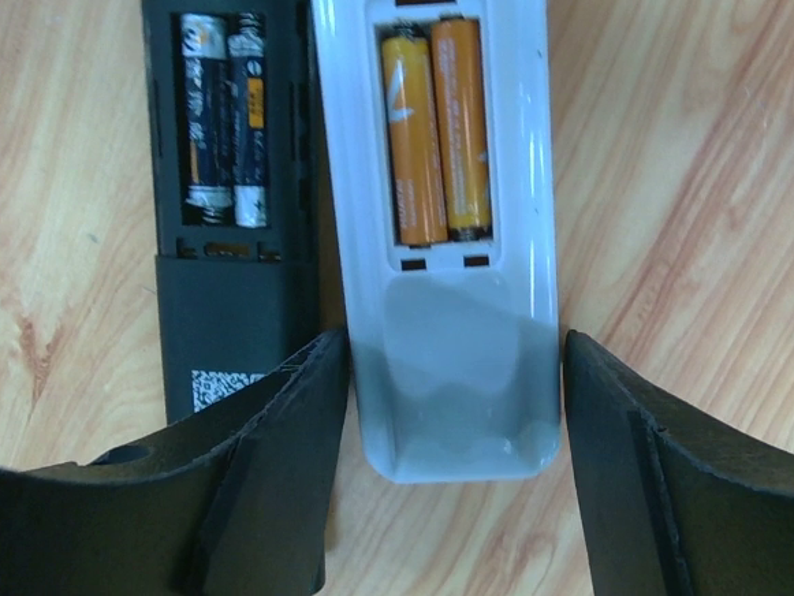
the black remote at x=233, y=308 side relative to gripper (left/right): left
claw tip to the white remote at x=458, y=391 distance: 1.9 cm
